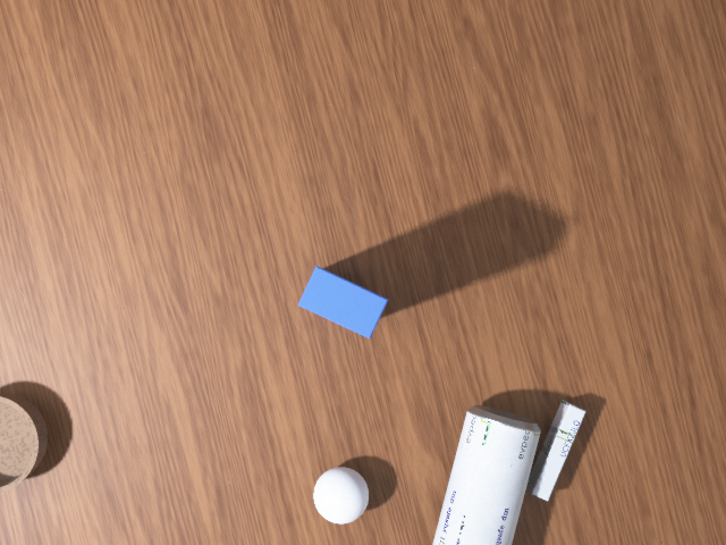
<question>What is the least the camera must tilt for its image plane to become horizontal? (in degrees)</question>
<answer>2</answer>
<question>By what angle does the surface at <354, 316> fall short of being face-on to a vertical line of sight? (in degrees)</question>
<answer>0</answer>
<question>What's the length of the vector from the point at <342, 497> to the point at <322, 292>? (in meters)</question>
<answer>0.186</answer>
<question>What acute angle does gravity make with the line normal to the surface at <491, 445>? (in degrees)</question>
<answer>21</answer>
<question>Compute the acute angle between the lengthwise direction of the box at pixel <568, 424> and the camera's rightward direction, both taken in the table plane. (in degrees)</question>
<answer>67</answer>
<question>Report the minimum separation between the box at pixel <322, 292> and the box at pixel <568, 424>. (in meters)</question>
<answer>0.158</answer>
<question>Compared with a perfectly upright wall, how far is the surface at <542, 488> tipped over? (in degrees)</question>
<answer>89</answer>
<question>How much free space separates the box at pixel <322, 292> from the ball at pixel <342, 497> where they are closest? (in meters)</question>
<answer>0.103</answer>
